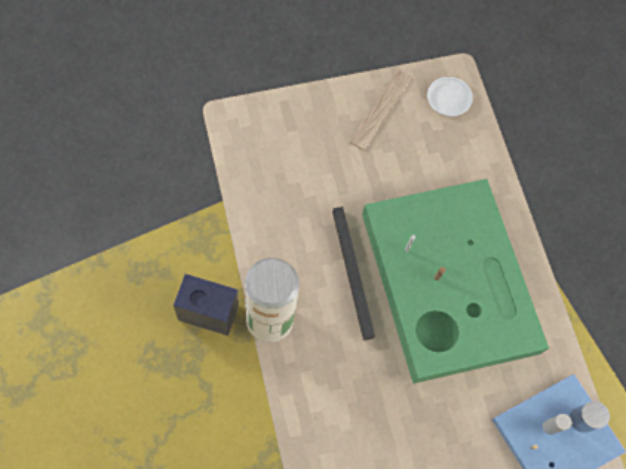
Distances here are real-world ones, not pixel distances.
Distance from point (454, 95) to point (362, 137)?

0.13 metres

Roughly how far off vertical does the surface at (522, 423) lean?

90°

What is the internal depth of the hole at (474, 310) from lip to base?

0.01 metres

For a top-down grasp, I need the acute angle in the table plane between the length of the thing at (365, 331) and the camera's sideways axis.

78°

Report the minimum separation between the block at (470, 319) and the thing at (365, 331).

0.02 metres

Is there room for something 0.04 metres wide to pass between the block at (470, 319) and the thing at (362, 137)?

yes

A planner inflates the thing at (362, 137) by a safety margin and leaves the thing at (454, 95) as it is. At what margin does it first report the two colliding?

0.03 metres

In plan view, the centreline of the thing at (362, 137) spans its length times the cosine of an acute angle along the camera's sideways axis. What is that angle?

60°

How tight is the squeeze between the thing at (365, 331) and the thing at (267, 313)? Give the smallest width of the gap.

0.07 metres

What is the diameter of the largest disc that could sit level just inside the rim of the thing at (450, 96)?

0.05 metres

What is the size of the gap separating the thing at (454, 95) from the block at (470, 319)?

0.10 metres

